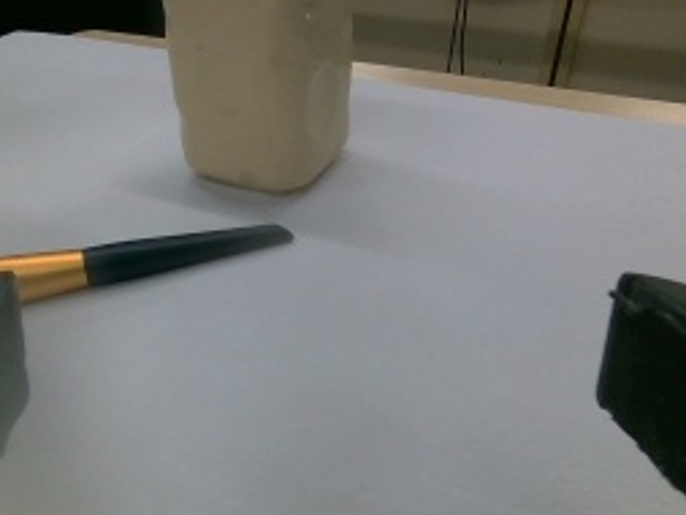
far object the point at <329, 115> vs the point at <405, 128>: point at <405, 128>
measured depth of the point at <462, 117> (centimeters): 41.3
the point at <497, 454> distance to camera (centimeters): 19.6
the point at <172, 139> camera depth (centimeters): 38.3
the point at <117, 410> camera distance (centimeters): 20.1
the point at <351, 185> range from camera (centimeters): 33.5
